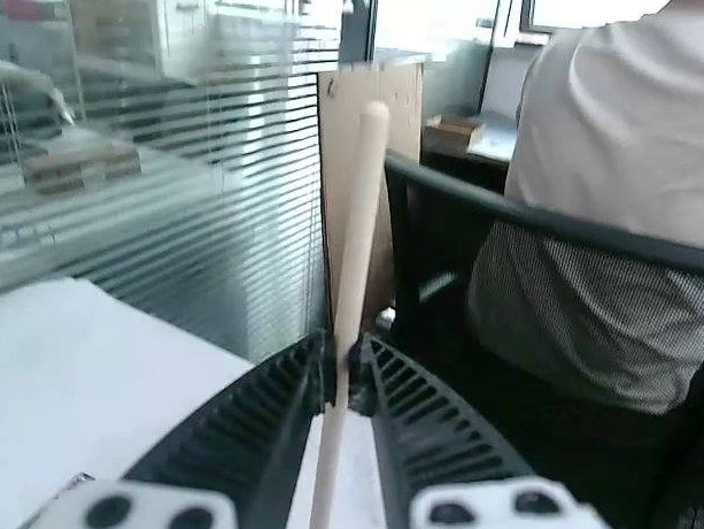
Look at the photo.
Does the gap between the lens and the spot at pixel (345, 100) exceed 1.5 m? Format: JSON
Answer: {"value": false}
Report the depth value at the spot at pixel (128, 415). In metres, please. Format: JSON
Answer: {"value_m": 0.496}
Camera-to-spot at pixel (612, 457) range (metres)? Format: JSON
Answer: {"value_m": 0.689}
